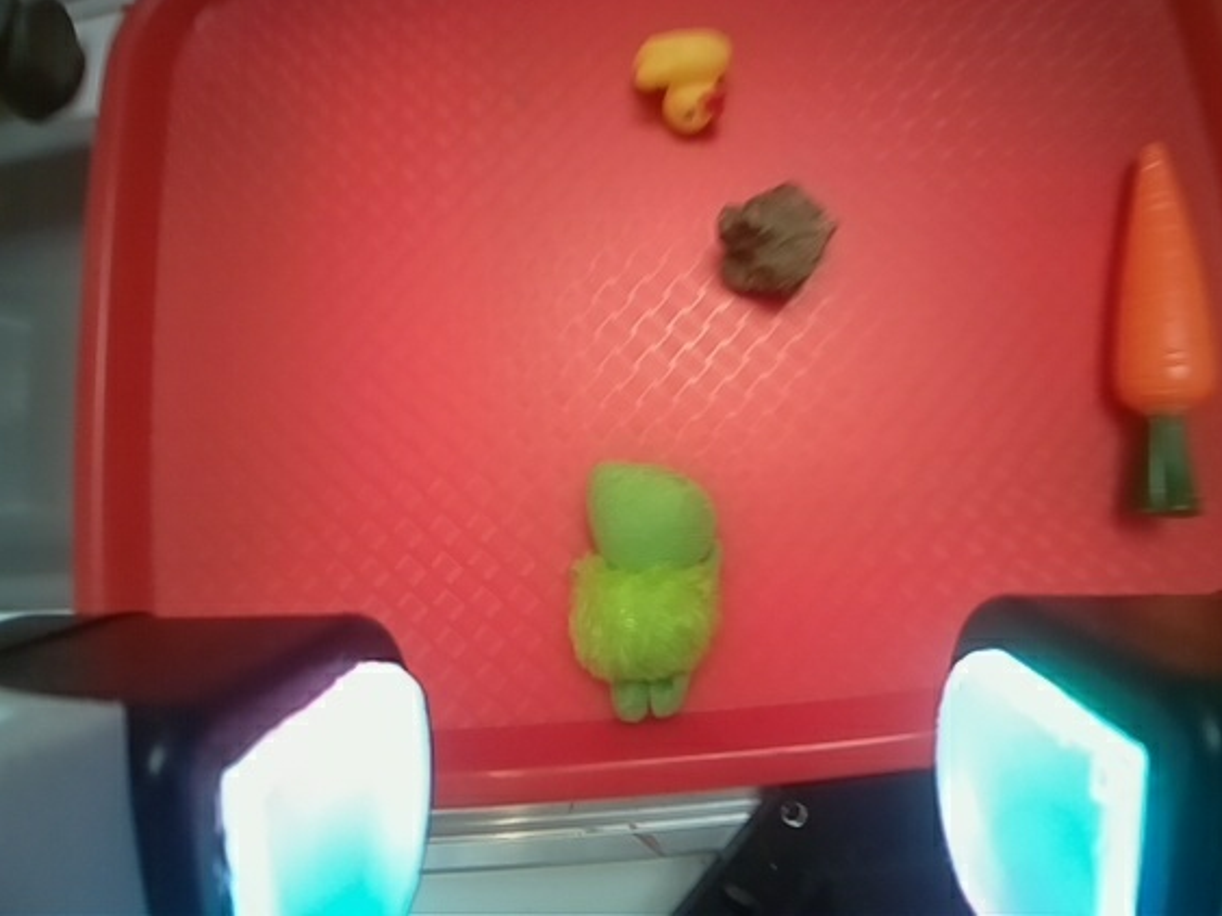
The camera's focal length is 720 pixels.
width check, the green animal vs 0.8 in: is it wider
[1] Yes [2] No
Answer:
[1] Yes
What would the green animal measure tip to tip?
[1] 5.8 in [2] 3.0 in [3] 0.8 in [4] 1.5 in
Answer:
[2] 3.0 in
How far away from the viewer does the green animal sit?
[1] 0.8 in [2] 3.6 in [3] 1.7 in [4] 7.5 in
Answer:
[4] 7.5 in
